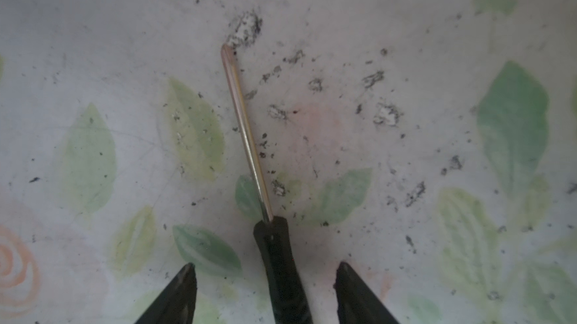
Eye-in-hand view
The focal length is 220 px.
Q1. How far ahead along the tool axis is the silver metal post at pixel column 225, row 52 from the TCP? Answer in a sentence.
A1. The approach depth from the fingertips to the silver metal post at pixel column 225, row 52 is about 40 millimetres.

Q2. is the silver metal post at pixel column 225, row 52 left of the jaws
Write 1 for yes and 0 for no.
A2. 1

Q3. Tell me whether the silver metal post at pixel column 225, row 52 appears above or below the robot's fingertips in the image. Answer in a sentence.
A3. In the image, the silver metal post at pixel column 225, row 52 is above the robot's fingertips.

